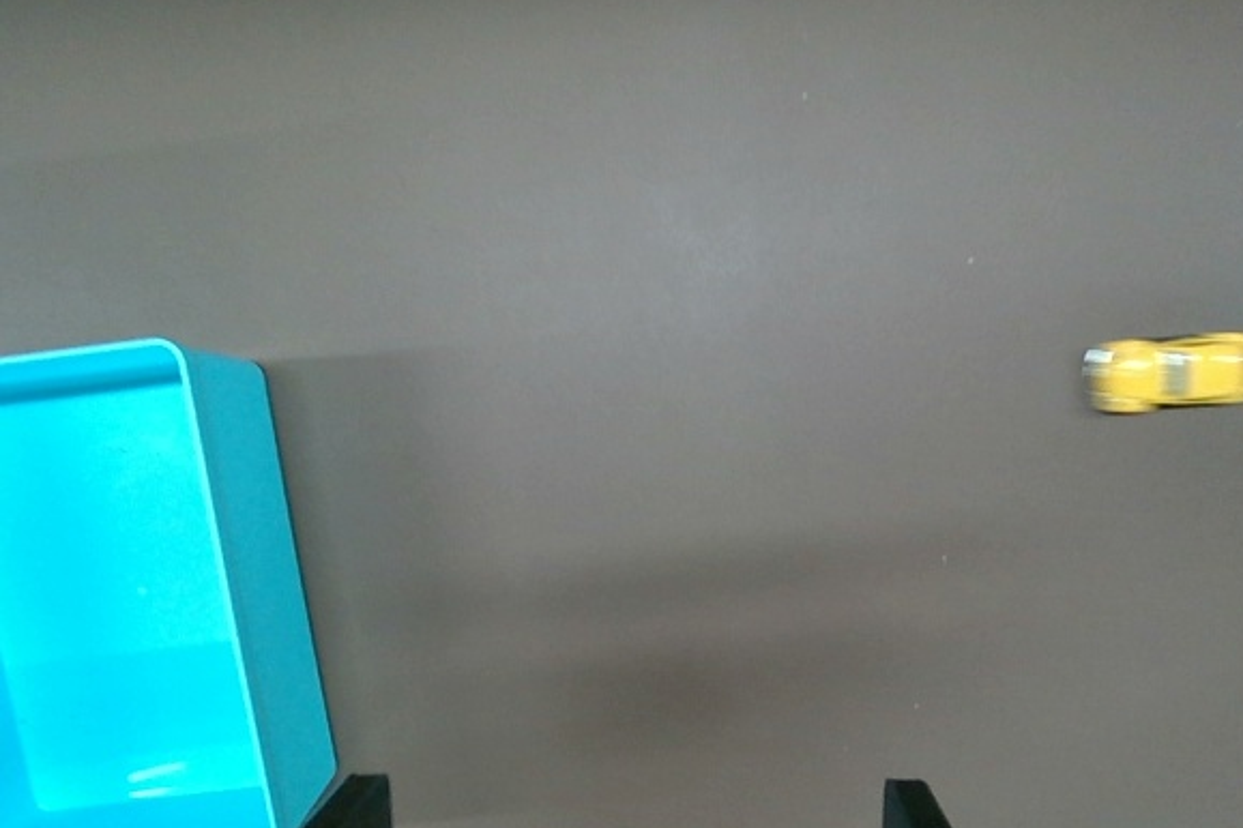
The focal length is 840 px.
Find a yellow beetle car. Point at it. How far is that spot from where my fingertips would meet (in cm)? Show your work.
Where the fingertips would meet: at (641, 793), depth ≈ 16.4 cm
Yellow beetle car: at (1138, 374), depth ≈ 54.5 cm
Ahead = object depth − fingertip depth = 54.5 − 16.4 = 38.1 cm
Right of the fingertips ≈ 30.3 cm
Down from the fingertips ≈ -13.1 cm
Total distance = √(ahead² + right² + down²) = √(38.1² + 30.3² + (-13.1)²) = 50.4 cm
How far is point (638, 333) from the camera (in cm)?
55.0
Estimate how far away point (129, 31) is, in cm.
52.8
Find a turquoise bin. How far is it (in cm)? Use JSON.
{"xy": [168, 749], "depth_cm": 59.0}
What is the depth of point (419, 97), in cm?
53.1
